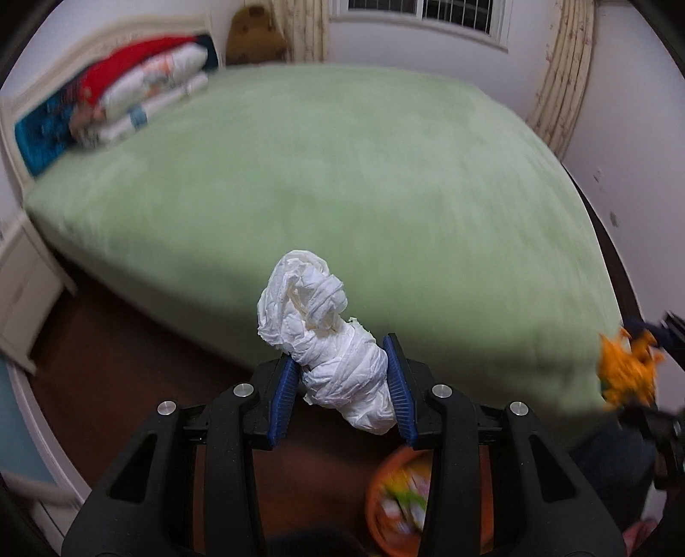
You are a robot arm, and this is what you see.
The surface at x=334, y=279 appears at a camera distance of 107 mm.
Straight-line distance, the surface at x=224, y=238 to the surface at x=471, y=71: 2454 mm.
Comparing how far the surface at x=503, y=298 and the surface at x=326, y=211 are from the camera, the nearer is the surface at x=503, y=298.
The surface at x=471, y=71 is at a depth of 1524 mm.
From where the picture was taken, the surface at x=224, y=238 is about 267 mm away.
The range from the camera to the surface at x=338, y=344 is 102 mm.
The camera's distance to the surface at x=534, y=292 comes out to 217 mm.
